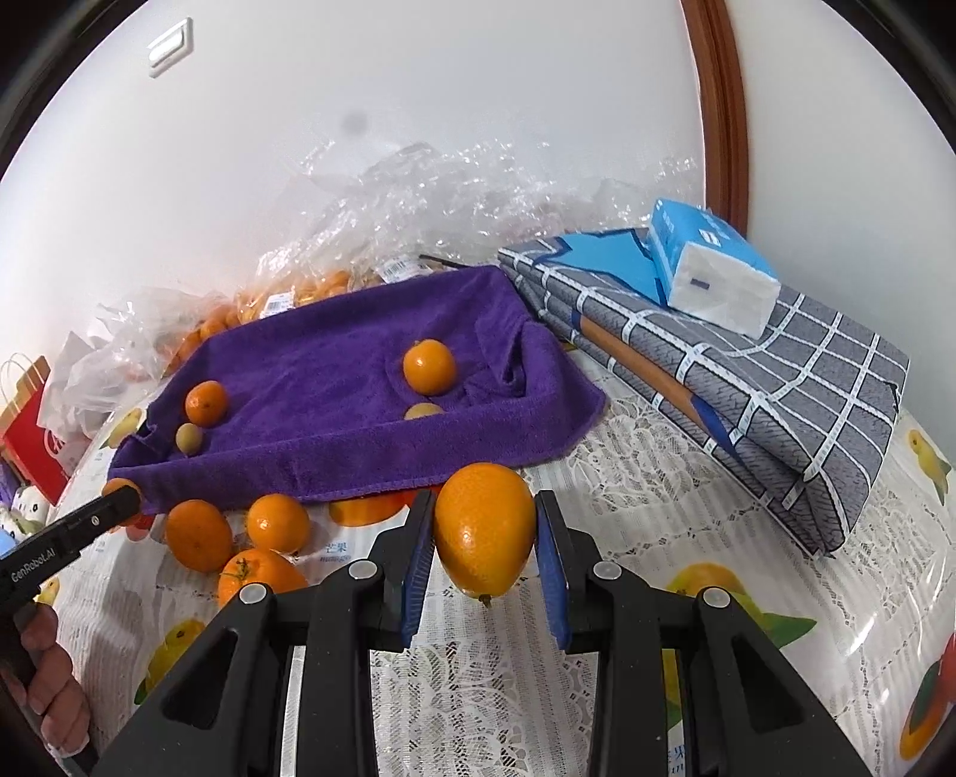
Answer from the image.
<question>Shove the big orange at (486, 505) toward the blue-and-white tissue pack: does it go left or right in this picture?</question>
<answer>right</answer>
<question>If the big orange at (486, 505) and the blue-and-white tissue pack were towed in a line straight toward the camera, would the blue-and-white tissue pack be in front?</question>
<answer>no</answer>
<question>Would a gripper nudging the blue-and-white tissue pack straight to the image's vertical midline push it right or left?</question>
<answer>left</answer>
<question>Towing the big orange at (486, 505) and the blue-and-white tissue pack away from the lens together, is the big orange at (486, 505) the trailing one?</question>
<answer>yes</answer>
